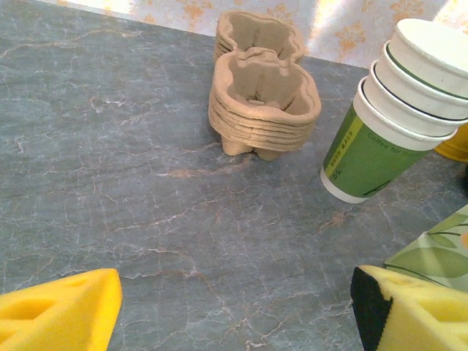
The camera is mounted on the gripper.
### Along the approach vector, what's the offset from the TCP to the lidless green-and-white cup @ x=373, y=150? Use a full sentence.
Only counting the approach direction, the lidless green-and-white cup @ x=373, y=150 is forward of the fingertip plane by 16.6 centimeters.

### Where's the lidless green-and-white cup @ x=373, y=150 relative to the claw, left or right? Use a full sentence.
For alignment with the lidless green-and-white cup @ x=373, y=150, the direction of travel is right.

